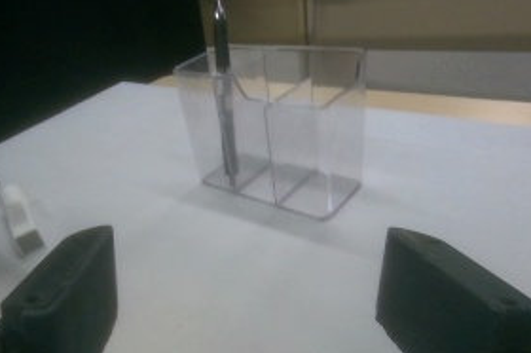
Does the organiser fit in 0.072 m of space side to side? Write 1 for yes and 0 for no.
0

